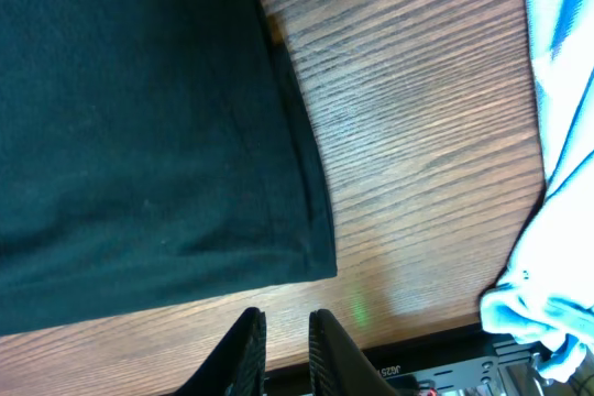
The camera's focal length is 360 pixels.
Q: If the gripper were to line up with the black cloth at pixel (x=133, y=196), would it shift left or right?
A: Left, that's it.
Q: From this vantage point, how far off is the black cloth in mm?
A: The camera is 173 mm from the black cloth.
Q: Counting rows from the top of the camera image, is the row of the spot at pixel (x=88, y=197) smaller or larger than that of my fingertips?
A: The row number is smaller for the spot at pixel (x=88, y=197).
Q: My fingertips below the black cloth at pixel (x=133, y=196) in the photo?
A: Yes.
